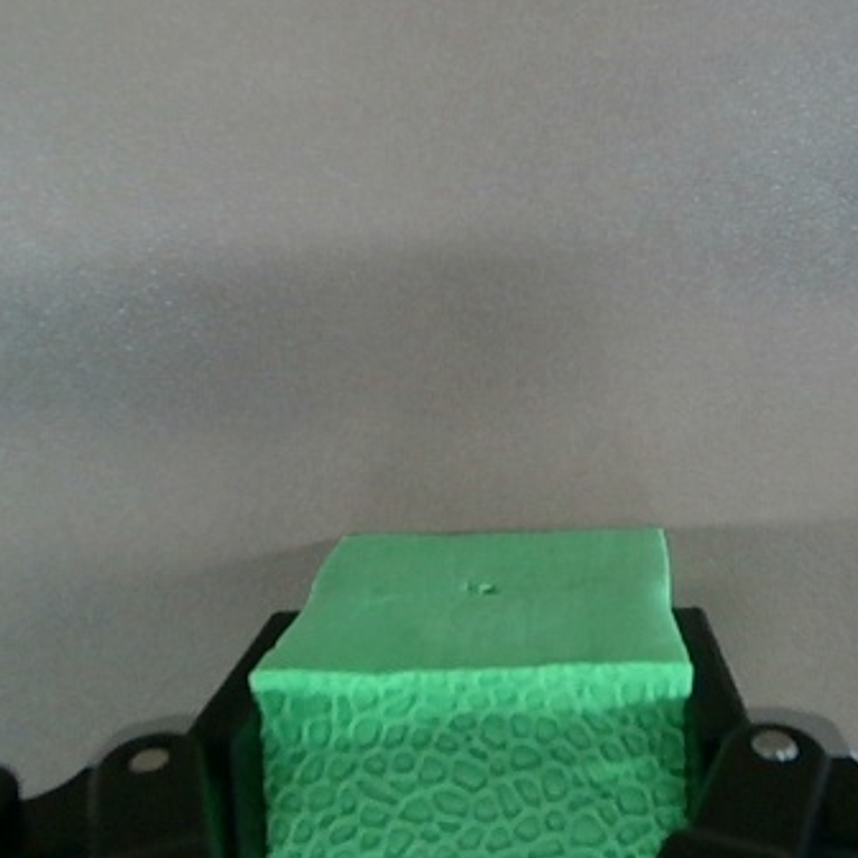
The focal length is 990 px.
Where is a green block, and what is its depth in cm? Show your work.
Position in the image: (471, 695)
Edge pixels: (264, 716), (680, 716)
Size in pixels = 680 - 264 = 416 px
True size ≈ 5.3 cm
Depth = focal length · true size / size in pixels = 990 · 5.3 / 416 = 12.6 cm
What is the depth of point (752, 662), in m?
0.186
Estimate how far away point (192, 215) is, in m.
0.183
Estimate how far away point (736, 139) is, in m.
0.180
